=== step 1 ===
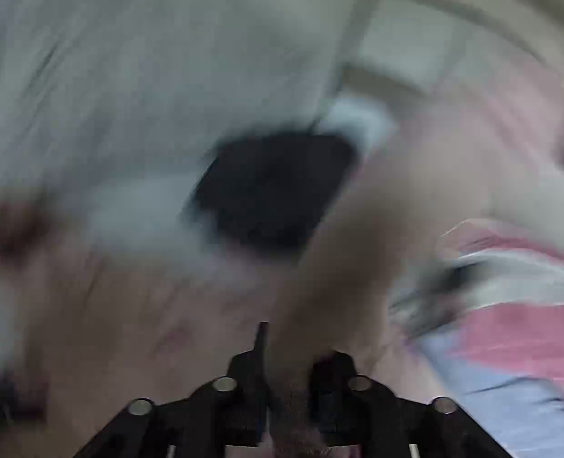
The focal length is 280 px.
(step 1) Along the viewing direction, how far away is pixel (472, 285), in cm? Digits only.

30.2

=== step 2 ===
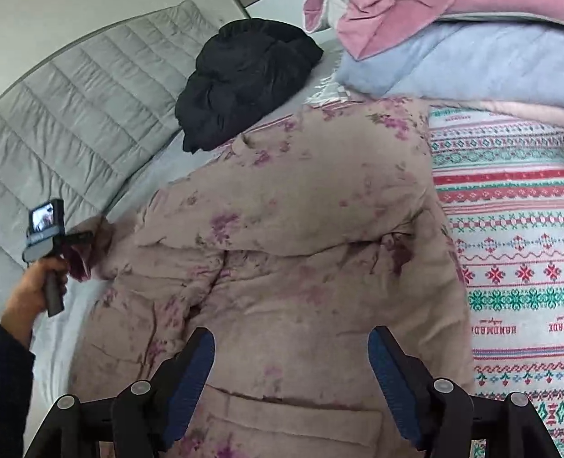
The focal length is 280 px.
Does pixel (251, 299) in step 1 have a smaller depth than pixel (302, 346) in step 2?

No.

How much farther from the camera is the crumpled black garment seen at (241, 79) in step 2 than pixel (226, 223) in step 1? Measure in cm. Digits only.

12.0

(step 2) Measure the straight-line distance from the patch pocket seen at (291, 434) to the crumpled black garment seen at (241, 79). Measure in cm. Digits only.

69.6

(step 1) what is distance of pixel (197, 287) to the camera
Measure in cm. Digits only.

37.2

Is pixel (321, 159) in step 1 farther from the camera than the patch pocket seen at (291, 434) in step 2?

Yes.

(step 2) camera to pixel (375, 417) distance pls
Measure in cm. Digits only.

13.1

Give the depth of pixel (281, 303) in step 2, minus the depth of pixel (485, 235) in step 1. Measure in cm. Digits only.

-11.2

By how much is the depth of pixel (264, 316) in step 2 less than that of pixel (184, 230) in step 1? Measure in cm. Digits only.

25.5

